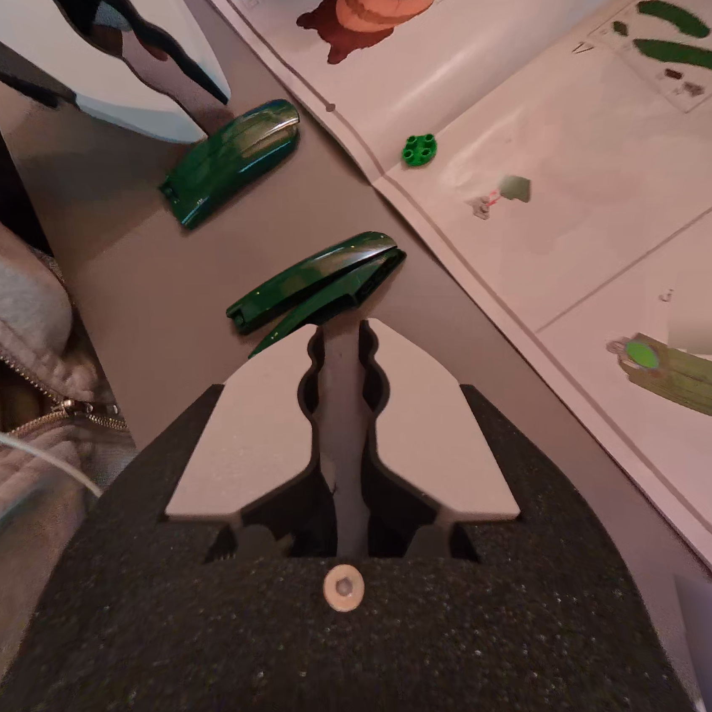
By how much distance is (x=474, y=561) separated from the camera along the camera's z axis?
0.192 ft

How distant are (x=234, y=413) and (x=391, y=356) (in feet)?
0.16

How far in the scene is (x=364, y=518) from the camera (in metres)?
0.14

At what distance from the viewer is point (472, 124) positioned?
6.16 inches

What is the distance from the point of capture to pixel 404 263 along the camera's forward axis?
15.1 cm

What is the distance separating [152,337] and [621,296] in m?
0.21

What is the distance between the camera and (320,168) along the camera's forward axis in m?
0.17

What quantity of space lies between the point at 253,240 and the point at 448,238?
94 mm

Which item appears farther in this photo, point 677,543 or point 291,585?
point 677,543

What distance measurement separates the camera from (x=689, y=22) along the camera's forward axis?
14.5 centimetres

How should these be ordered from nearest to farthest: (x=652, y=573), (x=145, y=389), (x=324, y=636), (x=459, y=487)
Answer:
(x=324, y=636) < (x=459, y=487) < (x=652, y=573) < (x=145, y=389)

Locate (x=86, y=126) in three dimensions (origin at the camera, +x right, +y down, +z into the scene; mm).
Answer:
(-170, -145, 207)

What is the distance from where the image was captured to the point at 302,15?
0.619 ft

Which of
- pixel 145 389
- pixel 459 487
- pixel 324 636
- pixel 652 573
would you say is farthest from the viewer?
pixel 145 389

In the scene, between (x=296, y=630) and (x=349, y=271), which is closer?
(x=296, y=630)

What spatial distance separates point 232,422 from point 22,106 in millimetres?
306

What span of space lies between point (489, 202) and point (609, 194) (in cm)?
4.6

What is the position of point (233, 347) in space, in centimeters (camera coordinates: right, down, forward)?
(-5.9, -0.4, 16.0)

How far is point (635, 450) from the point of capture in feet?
0.40

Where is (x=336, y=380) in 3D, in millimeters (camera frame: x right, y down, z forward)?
(-9, 10, 147)

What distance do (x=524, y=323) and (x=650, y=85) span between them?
0.376 feet

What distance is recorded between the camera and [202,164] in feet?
0.56

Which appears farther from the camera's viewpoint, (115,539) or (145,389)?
(145,389)
